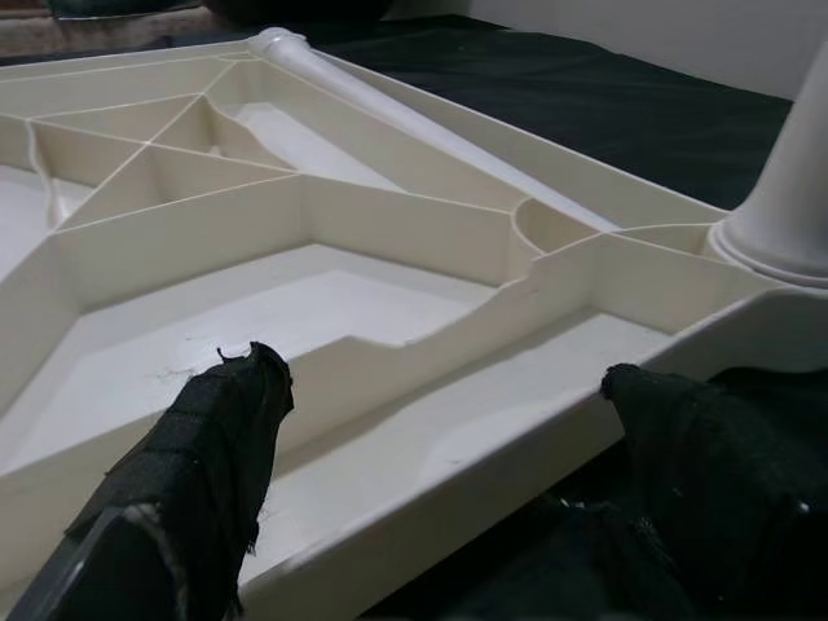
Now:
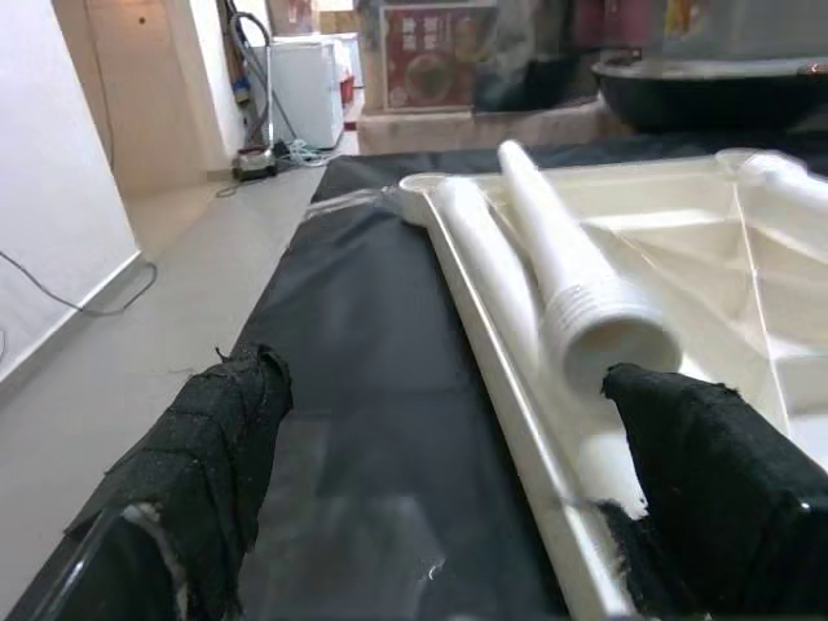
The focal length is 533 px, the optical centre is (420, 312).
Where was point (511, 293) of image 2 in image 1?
out of view
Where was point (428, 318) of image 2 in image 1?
out of view
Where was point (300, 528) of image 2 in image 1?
out of view
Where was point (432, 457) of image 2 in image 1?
out of view
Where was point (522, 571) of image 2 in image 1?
out of view
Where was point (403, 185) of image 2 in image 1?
out of view
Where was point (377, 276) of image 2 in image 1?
out of view
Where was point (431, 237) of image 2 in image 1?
out of view
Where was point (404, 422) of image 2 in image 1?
out of view
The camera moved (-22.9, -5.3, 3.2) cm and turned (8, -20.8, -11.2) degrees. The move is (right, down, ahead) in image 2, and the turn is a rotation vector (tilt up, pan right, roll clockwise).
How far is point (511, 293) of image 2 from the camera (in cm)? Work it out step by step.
Same point in image 1: out of view, so can't triangulate
Depth ≈ 30.7 cm
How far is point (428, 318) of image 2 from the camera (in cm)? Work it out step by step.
Same point in image 1: out of view, so can't triangulate
Depth ≈ 35.3 cm
